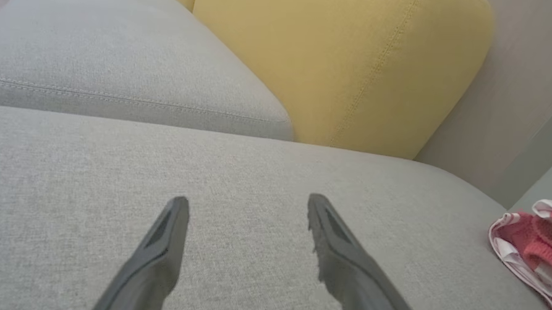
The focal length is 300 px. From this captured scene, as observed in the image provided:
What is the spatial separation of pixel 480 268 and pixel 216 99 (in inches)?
16.82

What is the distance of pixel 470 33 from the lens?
1.952 feet

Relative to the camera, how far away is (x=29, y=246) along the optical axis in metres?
0.139

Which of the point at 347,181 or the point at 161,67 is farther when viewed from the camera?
the point at 161,67

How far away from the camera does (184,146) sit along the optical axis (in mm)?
297

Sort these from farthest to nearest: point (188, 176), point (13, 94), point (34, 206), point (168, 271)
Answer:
point (13, 94)
point (188, 176)
point (34, 206)
point (168, 271)

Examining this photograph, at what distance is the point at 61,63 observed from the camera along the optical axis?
40.1cm

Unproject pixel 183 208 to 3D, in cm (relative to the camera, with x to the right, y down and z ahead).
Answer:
(-3.0, 1.7, 9.5)

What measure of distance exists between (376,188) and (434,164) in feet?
1.534

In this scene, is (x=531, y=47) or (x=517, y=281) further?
(x=531, y=47)

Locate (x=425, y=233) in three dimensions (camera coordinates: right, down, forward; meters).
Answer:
(0.151, 0.080, 0.314)

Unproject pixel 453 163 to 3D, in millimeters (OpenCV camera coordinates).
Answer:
(402, 20, 724)

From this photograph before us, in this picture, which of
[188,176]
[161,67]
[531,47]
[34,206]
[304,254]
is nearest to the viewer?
[34,206]

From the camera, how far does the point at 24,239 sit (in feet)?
0.463

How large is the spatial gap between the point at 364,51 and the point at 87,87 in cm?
45.9

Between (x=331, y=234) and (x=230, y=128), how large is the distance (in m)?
0.455

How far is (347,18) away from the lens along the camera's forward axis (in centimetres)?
60.5

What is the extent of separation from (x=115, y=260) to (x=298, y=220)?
141 mm

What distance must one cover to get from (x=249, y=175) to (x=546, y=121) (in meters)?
0.626

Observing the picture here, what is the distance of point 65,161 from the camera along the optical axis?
0.677 feet

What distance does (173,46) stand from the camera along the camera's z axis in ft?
1.967

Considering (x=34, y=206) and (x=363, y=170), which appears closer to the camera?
(x=34, y=206)

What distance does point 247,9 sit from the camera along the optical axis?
0.930m
